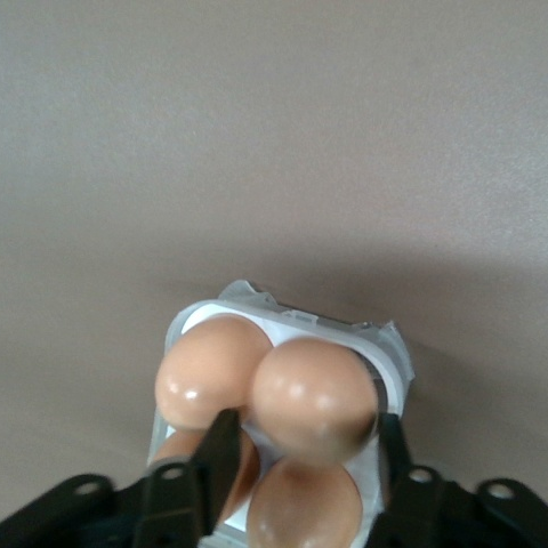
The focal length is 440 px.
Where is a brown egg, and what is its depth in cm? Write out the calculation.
Position in the image: (208, 368)
Edge pixels: (184, 428), (234, 315)
Span in the image = sqrt((234 - 184)**2 + (428 - 315)**2) = 124 px
Real span ~ 4.4 cm
Depth = focal length * real span / span in the image = 440 * 4.4 / 124 = 15.6 cm
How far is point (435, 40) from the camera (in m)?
0.180
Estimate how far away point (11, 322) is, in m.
0.260
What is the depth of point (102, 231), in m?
0.236
